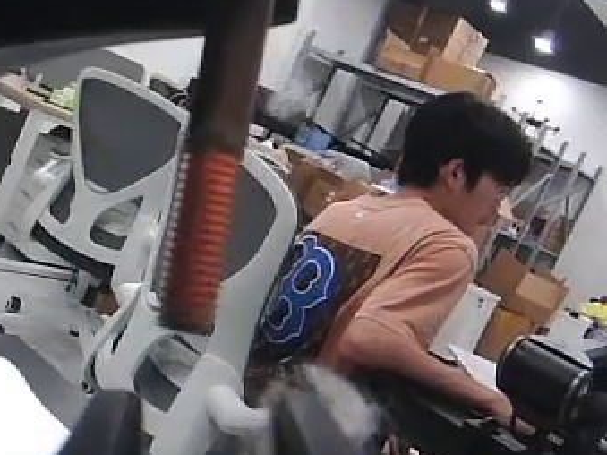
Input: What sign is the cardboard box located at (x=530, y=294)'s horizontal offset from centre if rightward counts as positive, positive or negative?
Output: positive
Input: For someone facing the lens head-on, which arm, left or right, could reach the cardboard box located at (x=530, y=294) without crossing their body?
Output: left
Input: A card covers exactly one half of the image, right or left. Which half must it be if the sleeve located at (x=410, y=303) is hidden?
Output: right
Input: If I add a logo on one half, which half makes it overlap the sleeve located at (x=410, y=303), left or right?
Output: right
